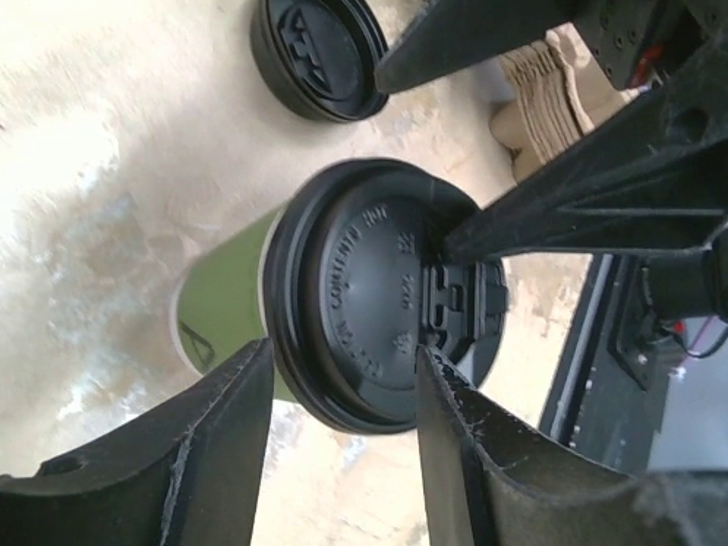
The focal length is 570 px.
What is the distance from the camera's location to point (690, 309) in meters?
0.519

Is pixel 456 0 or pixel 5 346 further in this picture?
pixel 5 346

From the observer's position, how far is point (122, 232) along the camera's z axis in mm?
244

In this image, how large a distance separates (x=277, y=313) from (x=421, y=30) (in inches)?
4.35

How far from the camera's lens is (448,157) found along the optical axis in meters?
0.402

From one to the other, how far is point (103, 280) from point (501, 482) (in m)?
0.213

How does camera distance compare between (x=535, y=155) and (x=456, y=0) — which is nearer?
(x=456, y=0)

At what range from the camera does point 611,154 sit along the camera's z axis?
141 millimetres

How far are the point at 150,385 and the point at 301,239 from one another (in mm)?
122

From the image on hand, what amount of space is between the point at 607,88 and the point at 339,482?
344 mm

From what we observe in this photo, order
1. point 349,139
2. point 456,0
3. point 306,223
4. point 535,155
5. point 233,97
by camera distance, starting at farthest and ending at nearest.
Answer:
point 535,155 > point 349,139 > point 233,97 > point 456,0 > point 306,223

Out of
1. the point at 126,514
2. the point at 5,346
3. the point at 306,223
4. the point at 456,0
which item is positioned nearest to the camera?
the point at 126,514

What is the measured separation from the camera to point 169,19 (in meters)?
0.274

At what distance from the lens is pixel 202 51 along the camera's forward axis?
11.16 inches

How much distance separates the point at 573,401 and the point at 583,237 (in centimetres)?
32.1

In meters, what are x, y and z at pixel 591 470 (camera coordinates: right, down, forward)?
(0.028, 0.025, 0.071)

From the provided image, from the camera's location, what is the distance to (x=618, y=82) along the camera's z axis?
0.647 feet

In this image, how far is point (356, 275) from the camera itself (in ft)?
0.546

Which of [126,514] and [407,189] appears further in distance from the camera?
[407,189]

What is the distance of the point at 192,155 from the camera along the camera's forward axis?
271 mm

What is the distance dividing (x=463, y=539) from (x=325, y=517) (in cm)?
23.4

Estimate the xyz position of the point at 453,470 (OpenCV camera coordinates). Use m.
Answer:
(0.013, 0.029, 0.084)

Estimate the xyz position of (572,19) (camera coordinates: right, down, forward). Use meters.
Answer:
(0.079, -0.096, 0.211)
